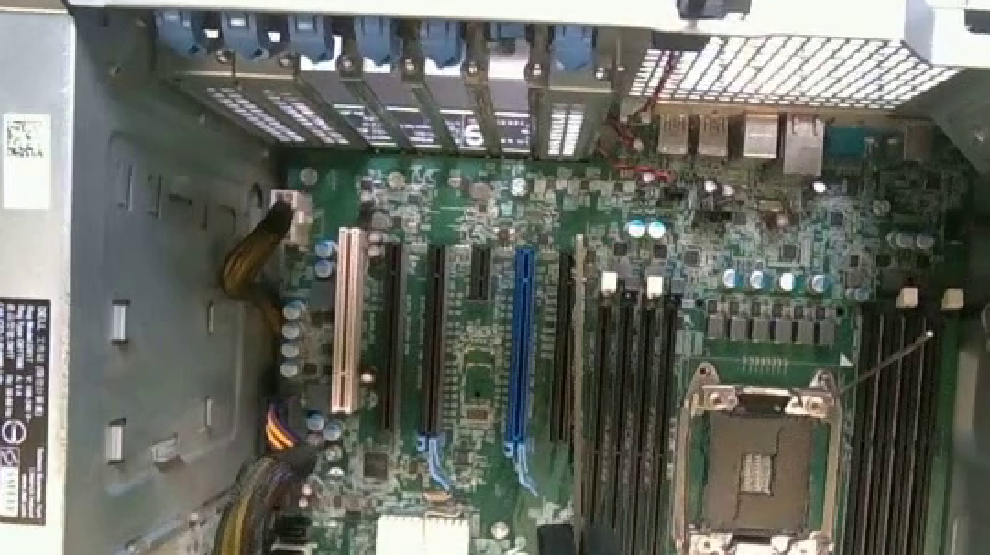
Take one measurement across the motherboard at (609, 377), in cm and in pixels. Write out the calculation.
Actual span: about 31.7 cm
Edge pixels: (279, 364), (951, 392)
Span in the image = sqrt((951 - 279)^2 + (392 - 364)^2) = 673 px
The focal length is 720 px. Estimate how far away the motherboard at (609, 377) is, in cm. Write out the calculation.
Distance from the camera = focal length * actual span / span in the image = 720 * 31.7 / 673 = 33.9 cm
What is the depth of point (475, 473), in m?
0.346
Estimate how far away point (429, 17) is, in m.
0.190
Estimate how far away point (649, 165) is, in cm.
33.3
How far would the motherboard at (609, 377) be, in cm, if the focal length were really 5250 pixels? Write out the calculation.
Distance from the camera = focal length * actual span / span in the image = 5250 * 31.7 / 673 = 247.3 cm
